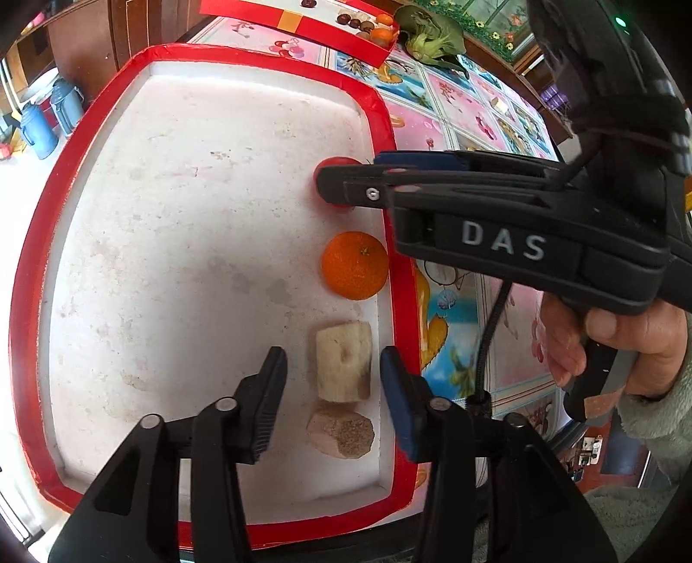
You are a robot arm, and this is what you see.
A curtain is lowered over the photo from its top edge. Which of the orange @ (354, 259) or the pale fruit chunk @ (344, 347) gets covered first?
the orange
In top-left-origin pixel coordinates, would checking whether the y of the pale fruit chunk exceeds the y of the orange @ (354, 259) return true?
yes
